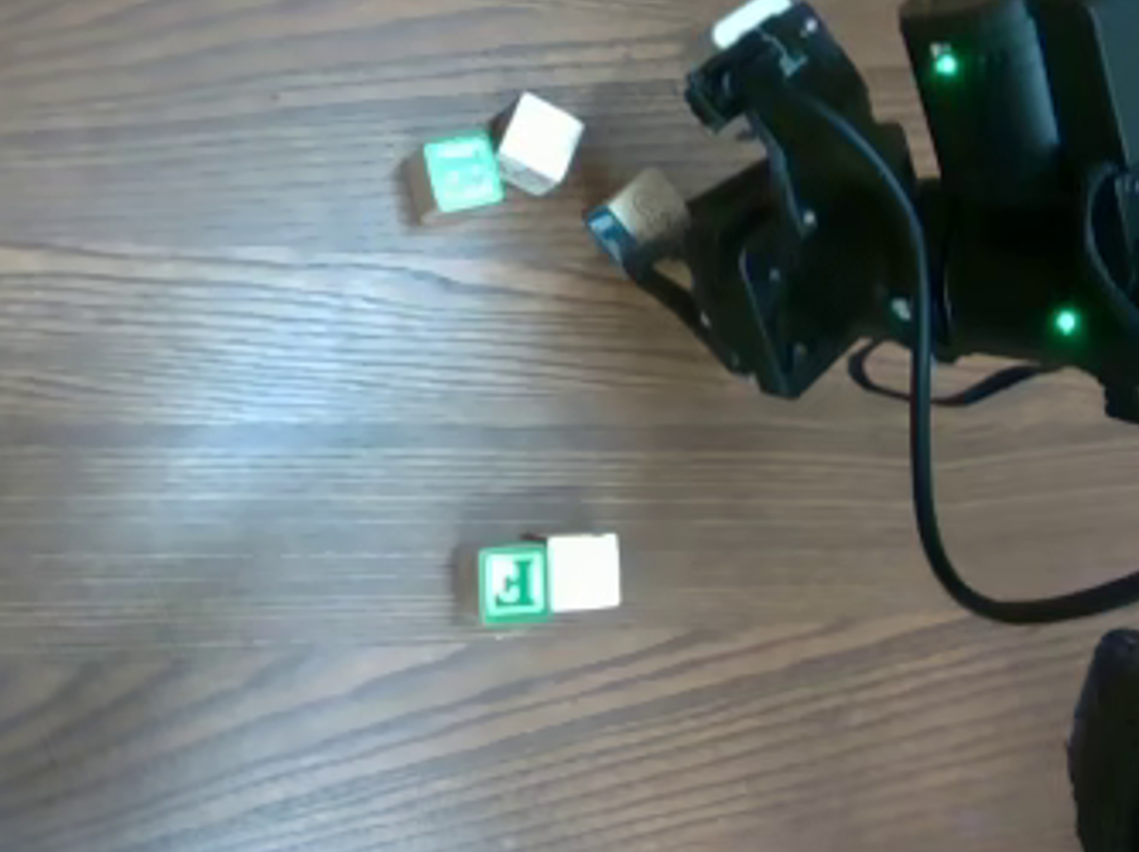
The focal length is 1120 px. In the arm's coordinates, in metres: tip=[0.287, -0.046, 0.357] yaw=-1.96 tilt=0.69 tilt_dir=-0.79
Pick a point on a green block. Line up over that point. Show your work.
Green block: at (514, 566)
Where the gripper would land: (188, 525)
Error right in the picture: about 0.126 m
Error up in the picture: about -0.015 m
Picture right, in the arm's axes = (cos(yaw), sin(yaw)) = (cos(-1.96), sin(-1.96)) = (-0.379, -0.925)
Picture up, in the arm's axes = (-sin(yaw), cos(yaw)) = (0.925, -0.379)
Move = error right * picture right + error up * picture up = 0.126 * (-0.379, -0.925) + (-0.015) * (0.925, -0.379) = (-0.062, -0.111) m
Goal = tip + move = (0.287, -0.046) + (-0.062, -0.111) = (0.225, -0.157) m
Length of the move = sqrt((-0.062)^2 + (-0.111)^2) = 0.127 m
Already lined up (within 0.02 m)? 0.127 >= 0.02, so no
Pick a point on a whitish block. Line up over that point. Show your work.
Whitish block: at (535, 145)
Where the gripper would land: (188, 525)
Error right in the picture: about 0.133 m
Error up in the picture: about 0.160 m
Picture right, in the arm's axes = (cos(yaw), sin(yaw)) = (cos(-1.96), sin(-1.96)) = (-0.379, -0.925)
Picture up, in the arm's axes = (-sin(yaw), cos(yaw)) = (0.925, -0.379)
Move = error right * picture right + error up * picture up = 0.133 * (-0.379, -0.925) + 0.160 * (0.925, -0.379) = (0.098, -0.184) m
Goal = tip + move = (0.287, -0.046) + (0.098, -0.184) = (0.385, -0.230) m
Length of the move = sqrt(0.098^2 + (-0.184)^2) = 0.208 m
Already lined up (within 0.02 m)? 0.208 >= 0.02, so no
